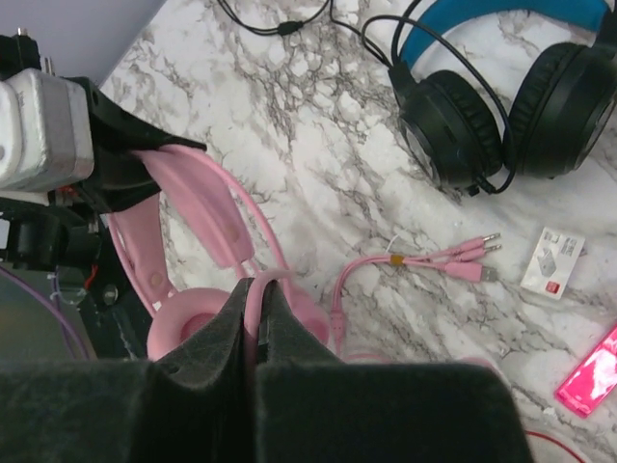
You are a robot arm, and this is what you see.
distance from camera to the spot at 160,313? Answer: ~34.3 cm
Figure out the depth difference between the spot at 198,20 and the closer white tag near 553,260 Answer: ~25.3 cm
what depth is the black headset near 523,87 at Answer: ~31.1 cm
Guess how far the spot at 49,195 is from the lens. Answer: ~19.9 cm
How far does the spot at 321,294 lie from the point of view of this shot? Answer: ~45.6 cm
What distance is the spot at 495,311 from the camera at? Answer: ~38.3 cm
